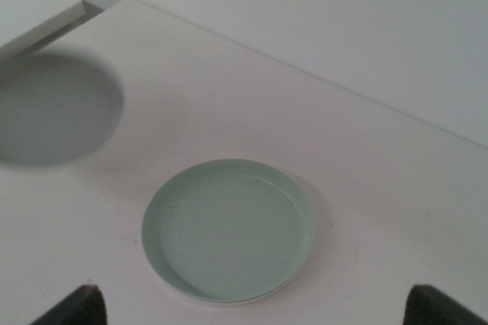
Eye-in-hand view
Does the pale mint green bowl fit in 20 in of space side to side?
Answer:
yes
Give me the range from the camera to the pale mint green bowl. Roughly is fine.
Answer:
22 in
